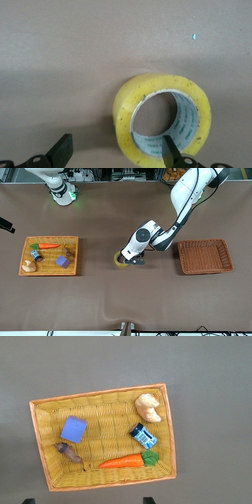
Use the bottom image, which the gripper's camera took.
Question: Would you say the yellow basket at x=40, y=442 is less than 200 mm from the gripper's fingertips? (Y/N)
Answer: N

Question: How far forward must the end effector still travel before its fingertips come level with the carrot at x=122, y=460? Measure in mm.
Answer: 409 mm

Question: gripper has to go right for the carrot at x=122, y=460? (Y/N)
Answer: Y

